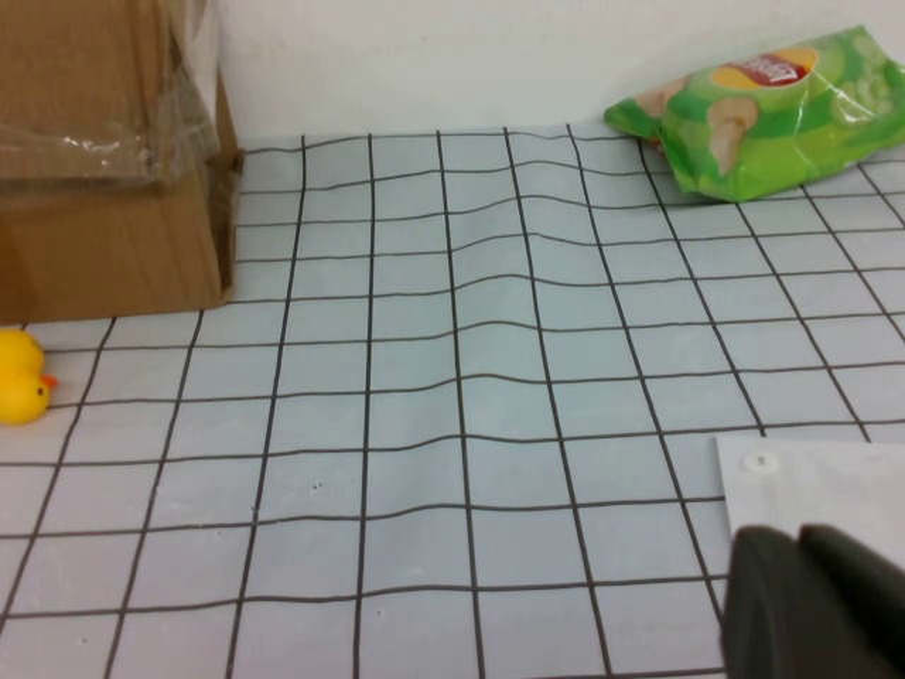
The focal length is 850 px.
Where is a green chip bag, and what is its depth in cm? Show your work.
Location: (762, 115)
Edges: (745, 58), (781, 189)
Span in the image = sqrt((781 - 745)^2 + (189 - 58)^2) = 136 px
Real span ≈ 9.1 cm
Distance from the camera = focal length * real span / span in the image = 850 * 9.1 / 136 = 56.9 cm
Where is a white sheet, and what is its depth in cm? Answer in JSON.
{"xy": [819, 483], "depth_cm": 42.2}
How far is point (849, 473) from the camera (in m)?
0.43
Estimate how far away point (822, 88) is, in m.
0.57
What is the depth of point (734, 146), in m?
0.56
